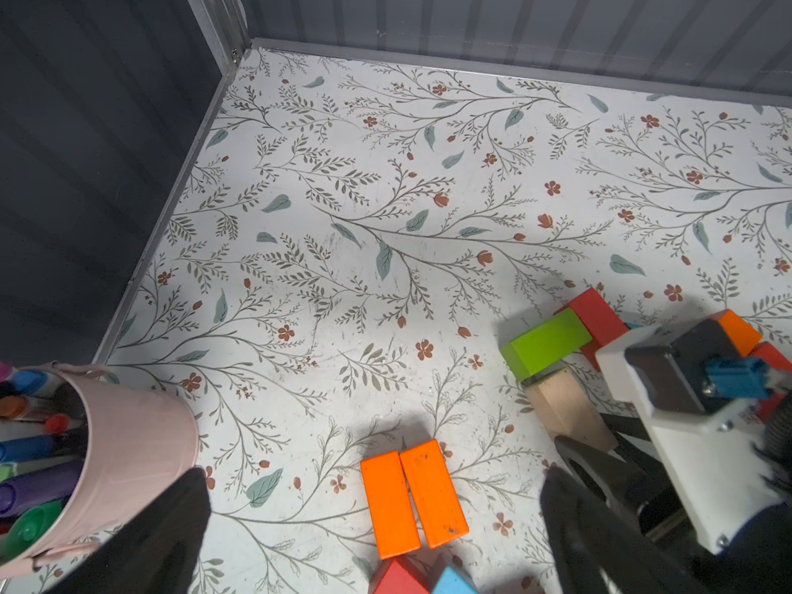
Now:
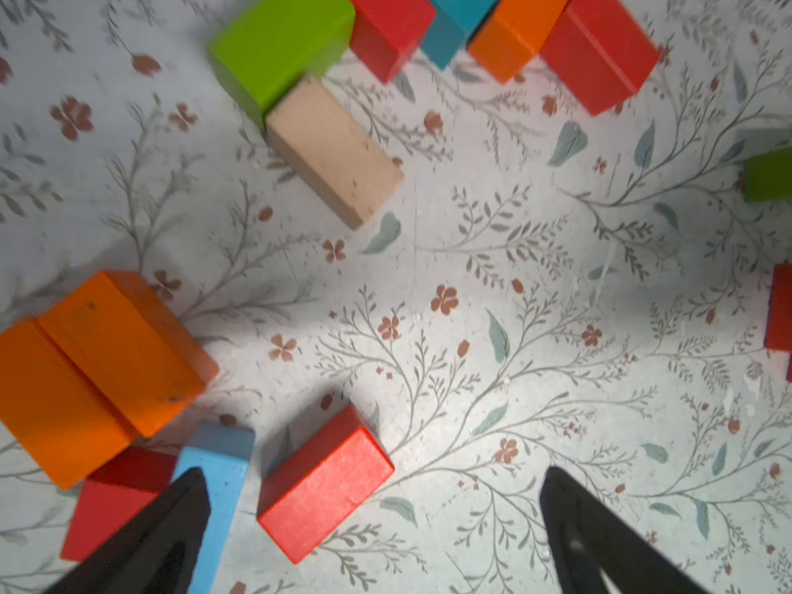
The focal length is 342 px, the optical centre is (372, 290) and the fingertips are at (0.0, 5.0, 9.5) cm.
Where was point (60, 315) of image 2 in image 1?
[411, 455]
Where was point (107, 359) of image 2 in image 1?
[425, 490]
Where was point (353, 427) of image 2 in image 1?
out of view
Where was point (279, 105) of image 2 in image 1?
[547, 380]
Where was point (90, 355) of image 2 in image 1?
[418, 484]
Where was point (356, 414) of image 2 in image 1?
out of view
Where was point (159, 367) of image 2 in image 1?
[449, 506]
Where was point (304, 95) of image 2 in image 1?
[558, 376]
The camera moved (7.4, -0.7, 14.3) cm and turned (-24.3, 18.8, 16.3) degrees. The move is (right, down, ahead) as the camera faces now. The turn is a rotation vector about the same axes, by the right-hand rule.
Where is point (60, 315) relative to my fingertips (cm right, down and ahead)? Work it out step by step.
In image 1: (411, 455)
Lens distortion: small
Corrected for the turn = (411, 455) rotated by (24.3, -18.8, -16.3) degrees = (320, 299)
Shift in x = 320 - 60 = 260 px
Pixels from centre = 320 - 372 = -52 px
Depth = (focal length * move right - pixels from centre * move ahead) / shift = (342 * 7.4 - (-52) * 14.3) / 260 = (2530.8 - (-743.6)) / 260 = 3274.4 / 260 = 12.6 cm
Right of the camera = (x - centre x) * depth / focal length = (60 - 372) * 12.6 / 342 = -11.5 cm
Down from the camera = (y - centre y) * depth / focal length = (315 - 290) * 12.6 / 342 = 0.9 cm
Offset = (right, down, depth) - fingertips = (-11.5, 0.9, 12.6) - (0.0, 5.0, 9.5) = (-11.5, -4.1, 3.1) cm
Is that point where the fingertips would close? no
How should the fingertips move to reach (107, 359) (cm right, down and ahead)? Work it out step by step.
In image 1: (425, 490)
Lens distortion: small
Corrected for the turn = (425, 490) rotated by (24.3, -18.8, -16.3) degrees = (340, 321)
Shift in x = 340 - 107 = 233 px
Pixels from centre = 340 - 372 = -32 px
Depth = (focal length * move right - pixels from centre * move ahead) / shift = (342 * 7.4 - (-32) * 14.3) / 233 = (2530.8 - (-457.6)) / 233 = 2988.4 / 233 = 12.8 cm
Right of the camera ≈ -9.9 cm
Down from the camera ≈ 2.4 cm
Offset = (right, down, depth) - fingertips = (-9.9, 2.4, 12.8) - (0.0, 5.0, 9.5) = (-9.9, -2.6, 3.3) cm
Is that point where the fingertips would close? no
